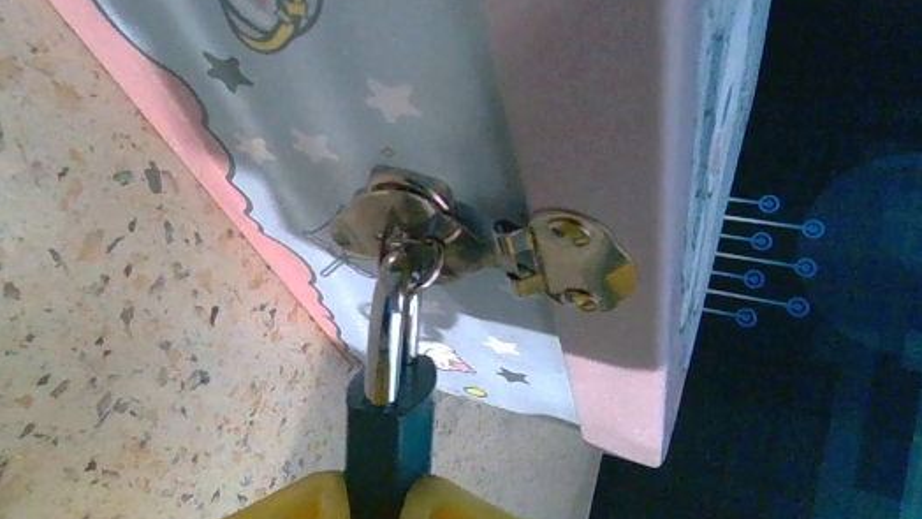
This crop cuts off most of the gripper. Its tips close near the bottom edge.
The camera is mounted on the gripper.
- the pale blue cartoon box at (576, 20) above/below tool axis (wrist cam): Up by 0.065 m.
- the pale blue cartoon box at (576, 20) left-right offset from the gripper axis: Right by 0.016 m.
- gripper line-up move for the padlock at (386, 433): Right by 0.001 m, up by 0.017 m.
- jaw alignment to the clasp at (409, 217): Right by 0.004 m, up by 0.038 m.
